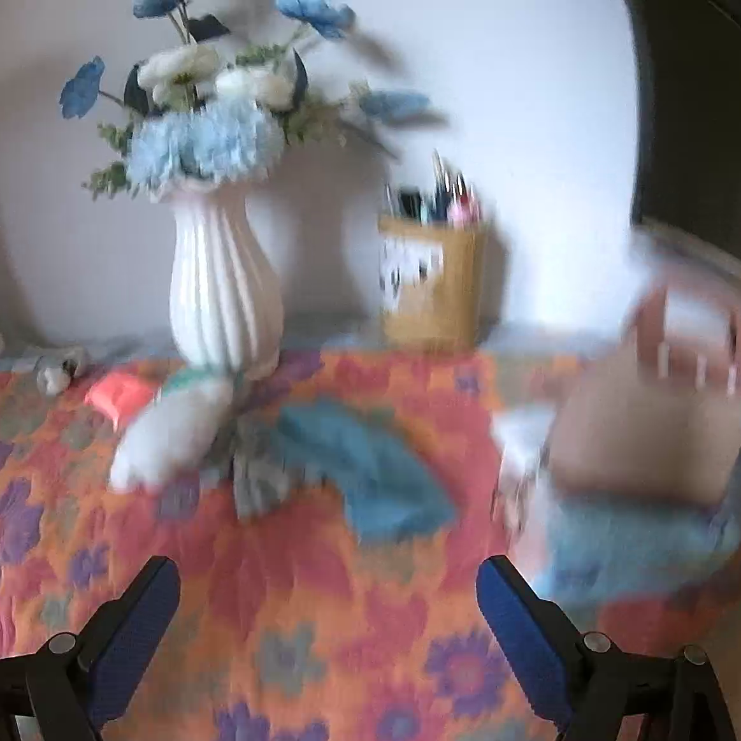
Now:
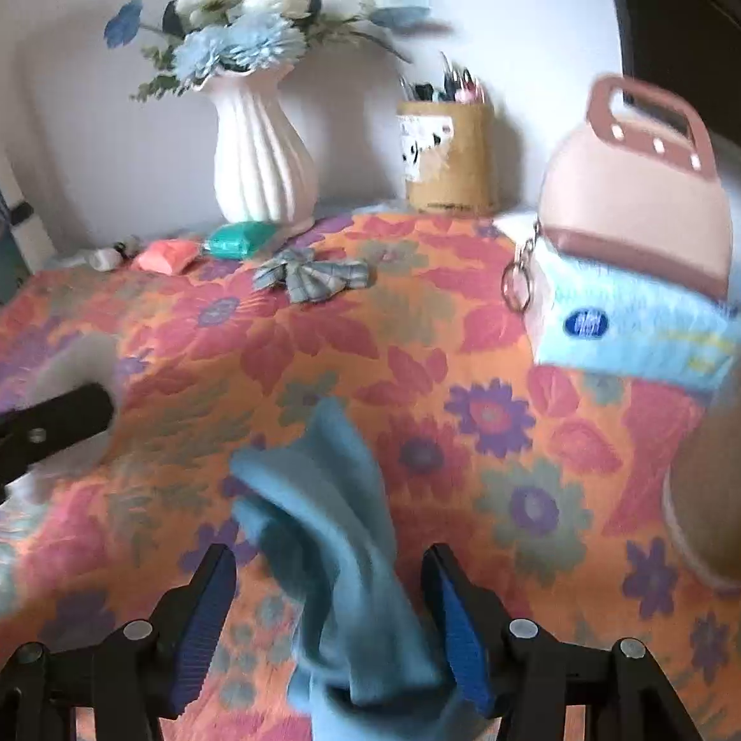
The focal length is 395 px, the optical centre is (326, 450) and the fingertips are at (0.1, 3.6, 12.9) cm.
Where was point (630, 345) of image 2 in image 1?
[619, 579]
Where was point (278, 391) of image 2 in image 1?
[253, 643]
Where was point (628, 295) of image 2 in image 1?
[627, 543]
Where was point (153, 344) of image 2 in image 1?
[110, 537]
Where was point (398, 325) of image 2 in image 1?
[375, 557]
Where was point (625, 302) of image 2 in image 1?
[621, 545]
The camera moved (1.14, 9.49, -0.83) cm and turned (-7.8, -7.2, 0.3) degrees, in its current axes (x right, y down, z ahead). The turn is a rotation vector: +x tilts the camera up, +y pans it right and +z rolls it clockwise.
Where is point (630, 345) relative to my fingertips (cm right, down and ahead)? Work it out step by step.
Same point in image 1: (619, 579)
Lens distortion: too large to triangulate
Depth ≈ 14.3 cm
Right of the camera ≈ 14.6 cm
Down from the camera ≈ -5.1 cm
Offset = (right, down, depth) − fingertips = (14.6, -5.1, 14.3) − (0.1, 3.6, 12.9) = (14.5, -8.7, 1.4) cm
Between the fingers? no
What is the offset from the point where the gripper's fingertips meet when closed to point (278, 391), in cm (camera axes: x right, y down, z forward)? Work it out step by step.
Same point in image 1: (253, 643)
Lens distortion: too large to triangulate
Depth ≈ 18.8 cm
Right of the camera = (x − centre x) × depth / focal length = (278 − 326) × 18.8 / 395 = -2.3 cm
Down from the camera = (y − centre y) × depth / focal length = (391 − 450) × 18.8 / 395 = -2.8 cm
Offset = (right, down, depth) − fingertips = (-2.3, -2.8, 18.8) − (0.1, 3.6, 12.9) = (-2.4, -6.4, 5.9) cm
Between the fingers? no
